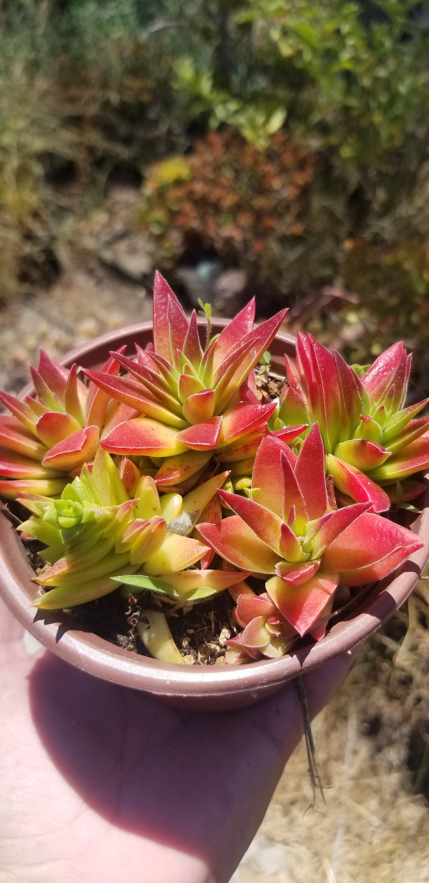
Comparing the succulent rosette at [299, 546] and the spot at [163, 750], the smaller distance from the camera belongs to the succulent rosette at [299, 546].
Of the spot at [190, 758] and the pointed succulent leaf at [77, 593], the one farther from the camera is the spot at [190, 758].
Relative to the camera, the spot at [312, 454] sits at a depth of 7.8 inches.
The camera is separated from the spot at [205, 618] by 9.1 inches.
